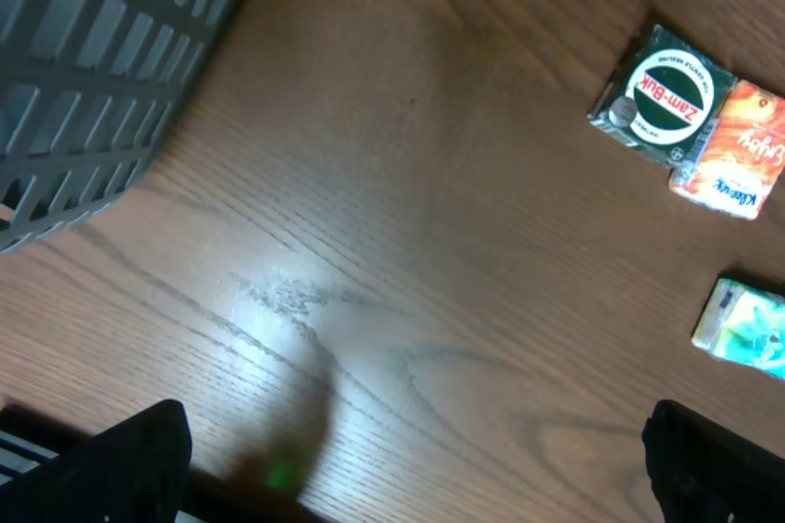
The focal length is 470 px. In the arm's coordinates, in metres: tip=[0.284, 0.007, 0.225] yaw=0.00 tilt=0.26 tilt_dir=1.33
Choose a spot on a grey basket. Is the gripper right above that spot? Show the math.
Grey basket: at (71, 70)
Where the gripper would land: (391, 241)
Error right in the image: about -0.115 m
Error up in the image: about 0.084 m
Image right, in the arm's axes = (cos(yaw), sin(yaw)) = (cos(0.00), sin(0.00)) = (1.000, 0.000)
Image up, in the arm's axes = (-sin(yaw), cos(yaw)) = (0.000, 1.000)
Move = error right * image right + error up * image up = -0.115 * (1.000, 0.000) + 0.084 * (0.000, 1.000) = (-0.115, 0.084) m
New position = tip + move = (0.284, 0.007) + (-0.115, 0.084) = (0.169, 0.091) m
Length of the move = sqrt((-0.115)^2 + 0.084^2) = 0.142 m
Lined up (within 0.02 m)? 0.142 >= 0.02, so no
